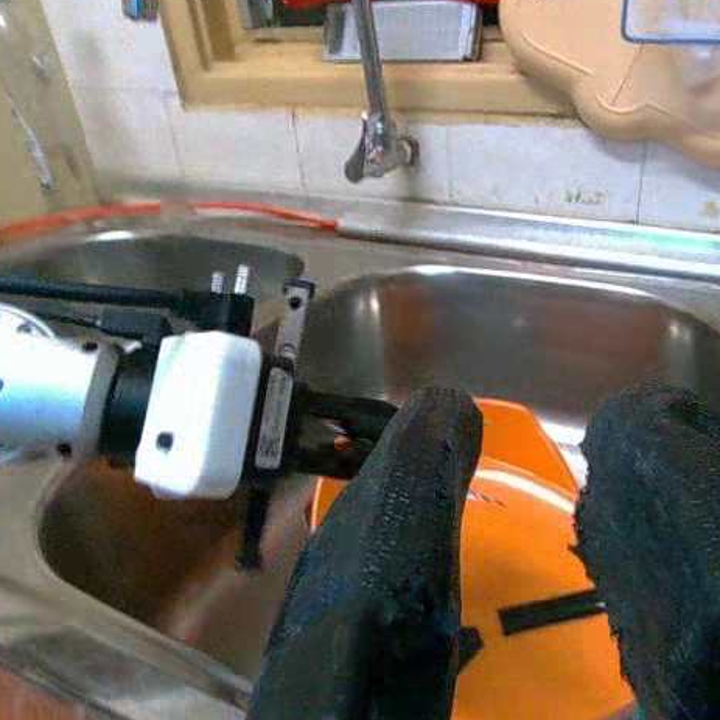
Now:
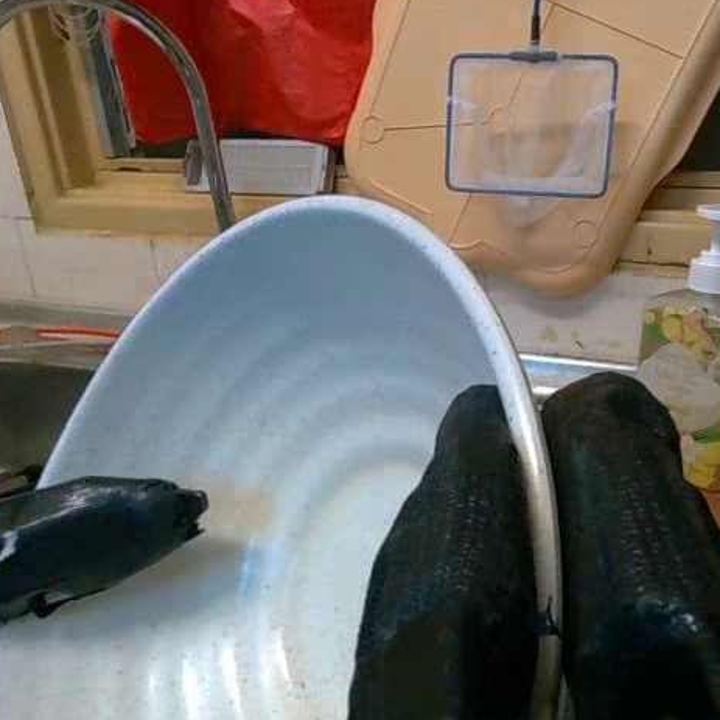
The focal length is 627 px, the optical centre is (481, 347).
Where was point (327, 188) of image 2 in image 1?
[474, 53]
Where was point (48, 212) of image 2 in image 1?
[194, 87]
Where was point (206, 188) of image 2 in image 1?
[346, 58]
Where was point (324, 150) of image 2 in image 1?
[472, 10]
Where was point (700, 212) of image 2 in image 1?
out of view
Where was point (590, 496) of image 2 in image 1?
on the gripper
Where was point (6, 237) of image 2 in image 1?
[156, 112]
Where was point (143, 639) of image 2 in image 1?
hidden
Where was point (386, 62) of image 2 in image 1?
out of view
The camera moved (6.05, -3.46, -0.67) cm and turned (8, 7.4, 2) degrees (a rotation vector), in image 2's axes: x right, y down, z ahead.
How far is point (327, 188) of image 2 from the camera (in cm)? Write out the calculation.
Match in image 1: (474, 53)
Lens distortion: small
Corrected for the turn = (474, 53) rotated by (-8, -7.4, -2) degrees = (386, 153)
Shift in x = 386 - 327 = 59 px
Pixels from centre = 386 - 481 = -95 px
Depth = (focal length · move right - pixels from centre · move ahead) / shift = (627 · 6.05 - (-95) · (-0.67)) / 59 = (3793.35 - 63.65) / 59 = 3729.7 / 59 = 63.2 cm
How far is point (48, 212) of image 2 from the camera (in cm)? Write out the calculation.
Match in image 1: (194, 87)
Lens distortion: small
Corrected for the turn = (194, 87) rotated by (-8, -7.4, -2) degrees = (98, 182)
Shift in x = 98 - 48 = 50 px
Pixels from centre = 98 - 481 = -383 px
Depth = (focal length · move right - pixels from centre · move ahead) / shift = (627 · 6.05 - (-383) · (-0.67)) / 50 = (3793.35 - 256.61) / 50 = 3536.74 / 50 = 70.7 cm
